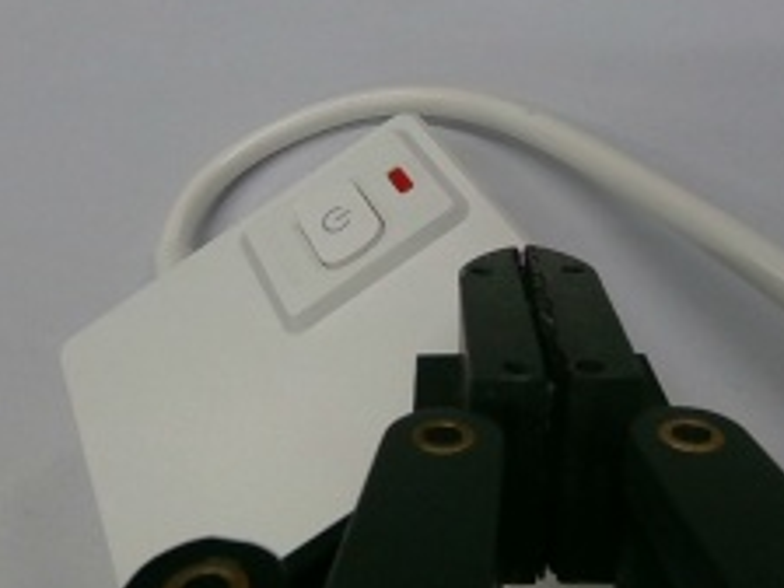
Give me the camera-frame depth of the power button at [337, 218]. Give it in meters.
I'd estimate 0.140 m.
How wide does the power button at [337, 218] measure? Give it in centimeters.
I'd say 1.2 cm.
